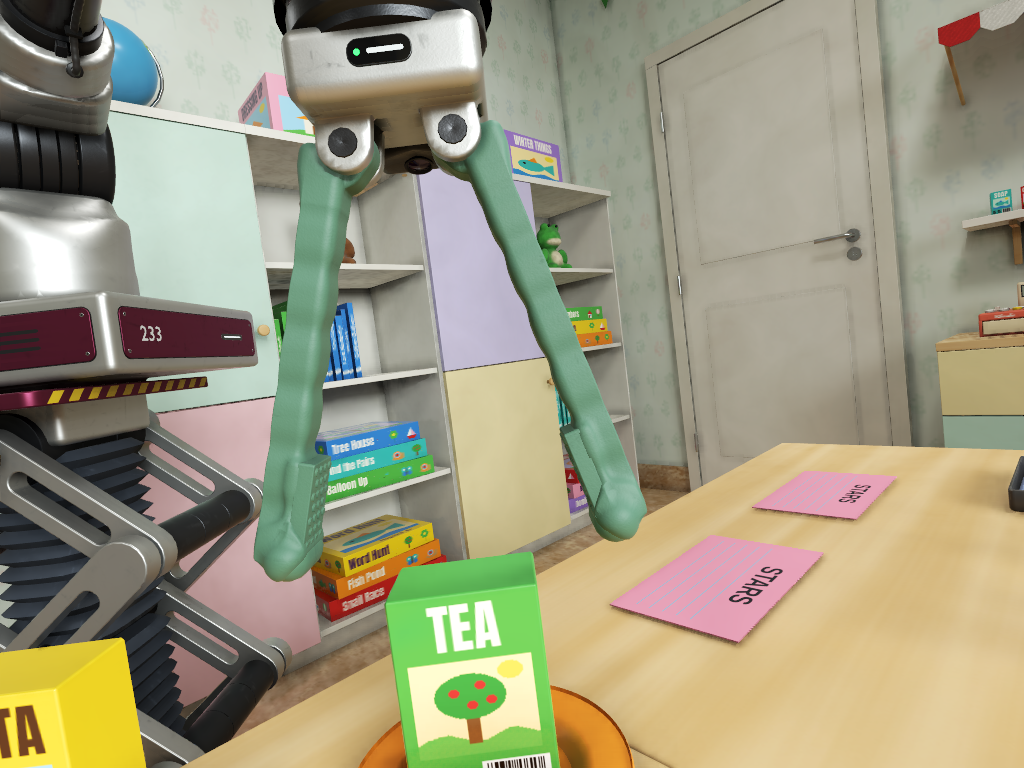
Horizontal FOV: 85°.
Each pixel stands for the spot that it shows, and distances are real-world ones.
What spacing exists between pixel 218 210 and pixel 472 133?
150.1 cm

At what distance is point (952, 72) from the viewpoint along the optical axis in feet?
5.812

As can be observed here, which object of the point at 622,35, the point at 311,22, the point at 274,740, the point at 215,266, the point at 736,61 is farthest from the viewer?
the point at 622,35

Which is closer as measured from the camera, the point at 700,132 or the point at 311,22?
the point at 311,22

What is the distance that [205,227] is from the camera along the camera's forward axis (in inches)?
55.46

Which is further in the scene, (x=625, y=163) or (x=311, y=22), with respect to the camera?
(x=625, y=163)

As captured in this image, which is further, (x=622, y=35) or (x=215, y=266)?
(x=622, y=35)

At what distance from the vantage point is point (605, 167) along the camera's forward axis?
291.9 cm

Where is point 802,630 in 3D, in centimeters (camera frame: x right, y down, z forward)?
(14.4, 12.2, 27.7)

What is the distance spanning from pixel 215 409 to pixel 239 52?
4.247 ft

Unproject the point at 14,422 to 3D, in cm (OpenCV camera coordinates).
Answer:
(-49.6, 3.8, 55.7)

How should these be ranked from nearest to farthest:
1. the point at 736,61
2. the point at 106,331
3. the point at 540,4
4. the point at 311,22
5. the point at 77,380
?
the point at 311,22 → the point at 106,331 → the point at 77,380 → the point at 736,61 → the point at 540,4

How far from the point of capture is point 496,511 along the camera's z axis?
6.705ft

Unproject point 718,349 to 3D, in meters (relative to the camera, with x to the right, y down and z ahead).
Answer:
(0.951, -0.159, 2.575)

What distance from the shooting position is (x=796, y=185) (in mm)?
2253

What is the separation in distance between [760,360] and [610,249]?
2.775 feet

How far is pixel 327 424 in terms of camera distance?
202.2 centimetres

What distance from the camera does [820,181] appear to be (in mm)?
2190

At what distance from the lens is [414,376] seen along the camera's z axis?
2026mm

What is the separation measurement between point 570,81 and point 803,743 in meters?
3.312

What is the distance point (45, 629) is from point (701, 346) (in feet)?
8.311

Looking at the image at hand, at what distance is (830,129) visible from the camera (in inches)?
84.38

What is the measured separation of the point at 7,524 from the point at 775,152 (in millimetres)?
2589
